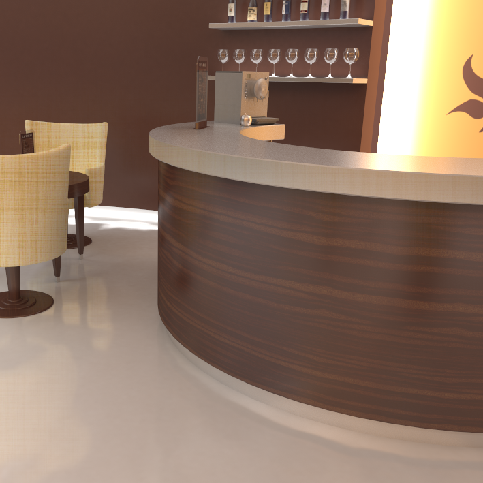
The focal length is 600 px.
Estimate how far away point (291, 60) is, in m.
4.907
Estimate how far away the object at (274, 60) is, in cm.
505.5
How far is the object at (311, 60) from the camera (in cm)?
487.6
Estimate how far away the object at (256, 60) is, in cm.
513.9
